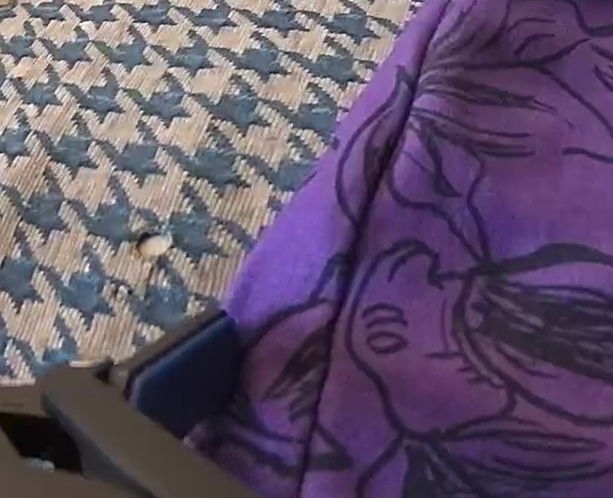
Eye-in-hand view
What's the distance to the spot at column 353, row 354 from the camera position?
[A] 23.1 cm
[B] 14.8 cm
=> B
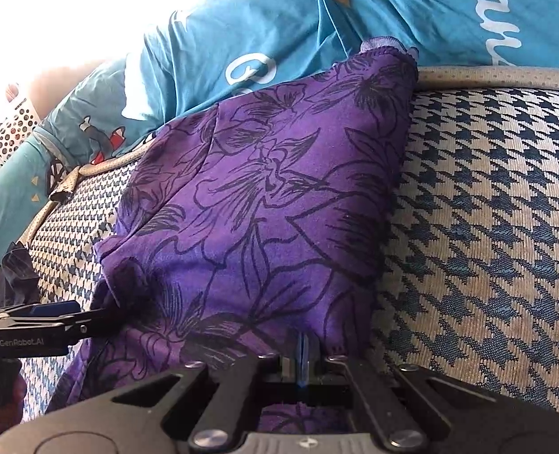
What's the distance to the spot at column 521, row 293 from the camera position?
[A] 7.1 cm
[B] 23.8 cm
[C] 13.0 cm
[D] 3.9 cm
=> C
